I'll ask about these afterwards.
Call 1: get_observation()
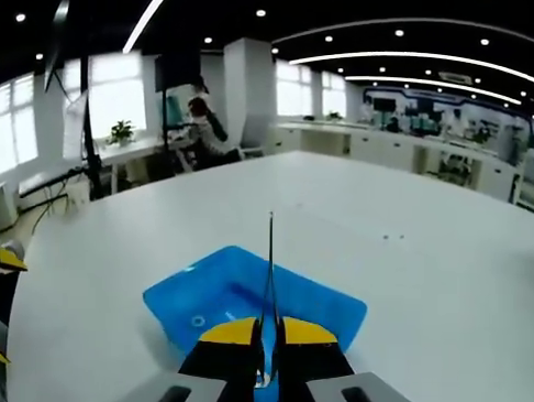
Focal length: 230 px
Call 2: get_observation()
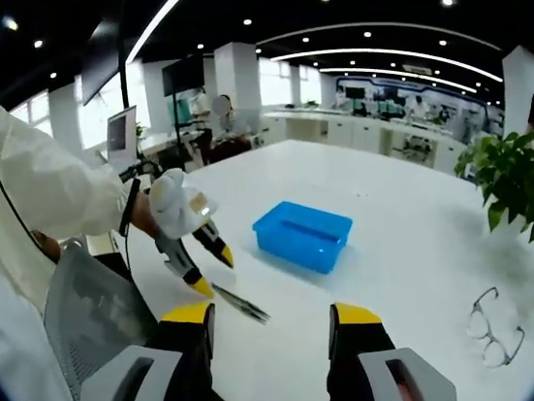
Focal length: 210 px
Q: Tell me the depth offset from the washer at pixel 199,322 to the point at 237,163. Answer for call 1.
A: 70.3cm.
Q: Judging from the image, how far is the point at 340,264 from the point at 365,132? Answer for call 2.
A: 253.3cm.
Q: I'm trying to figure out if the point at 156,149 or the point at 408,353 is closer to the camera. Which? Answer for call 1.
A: The point at 408,353.
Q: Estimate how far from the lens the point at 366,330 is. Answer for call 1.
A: 19.5cm.
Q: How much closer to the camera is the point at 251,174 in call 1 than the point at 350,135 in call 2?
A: 177.9cm.
